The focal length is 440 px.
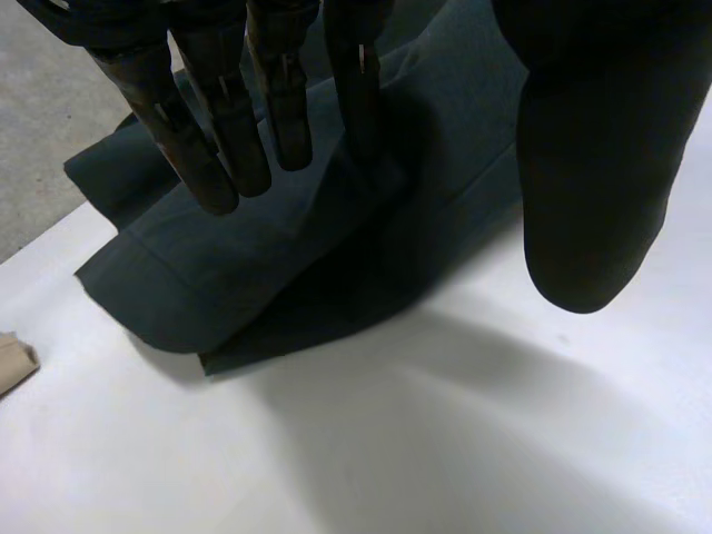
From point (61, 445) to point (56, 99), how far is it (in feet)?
1.57

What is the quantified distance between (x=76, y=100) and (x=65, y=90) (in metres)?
0.01

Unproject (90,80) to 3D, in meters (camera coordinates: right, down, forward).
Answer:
(-0.331, -0.237, 0.538)

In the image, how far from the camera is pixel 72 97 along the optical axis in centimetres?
53.2

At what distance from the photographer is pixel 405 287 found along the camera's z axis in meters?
0.20

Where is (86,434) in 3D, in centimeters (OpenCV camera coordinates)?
(-13.4, 8.1, 21.3)

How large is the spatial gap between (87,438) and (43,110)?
480 millimetres

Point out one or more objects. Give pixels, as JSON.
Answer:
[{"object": "garment", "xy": [189, 278]}]

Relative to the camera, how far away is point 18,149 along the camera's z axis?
514 millimetres

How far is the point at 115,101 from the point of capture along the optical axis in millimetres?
561

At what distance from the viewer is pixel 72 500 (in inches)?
7.28

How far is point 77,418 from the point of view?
8.88 inches

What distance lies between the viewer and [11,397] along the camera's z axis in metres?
0.27

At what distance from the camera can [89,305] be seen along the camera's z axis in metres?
0.32

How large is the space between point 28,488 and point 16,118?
1.575 feet
